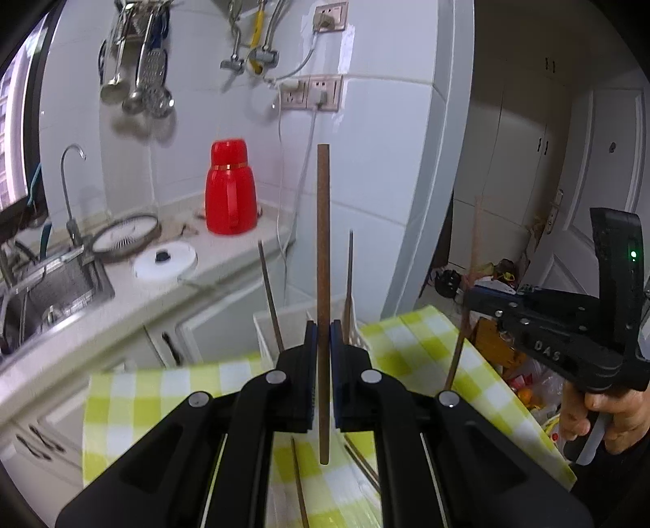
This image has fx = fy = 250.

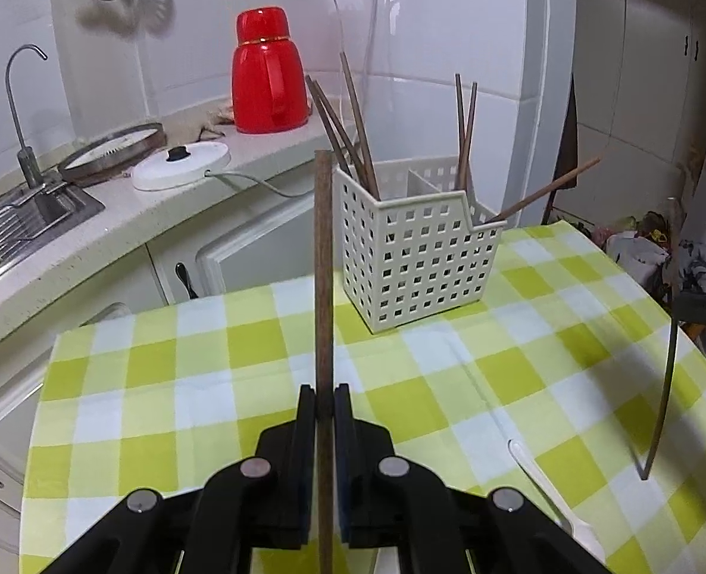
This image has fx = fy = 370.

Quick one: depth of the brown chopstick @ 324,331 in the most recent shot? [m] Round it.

It's 0.13 m away.

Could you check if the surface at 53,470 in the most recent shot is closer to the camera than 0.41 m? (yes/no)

Yes

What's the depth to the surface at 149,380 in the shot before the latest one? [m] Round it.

0.33 m, roughly.

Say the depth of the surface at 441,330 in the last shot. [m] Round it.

It's about 0.37 m away.

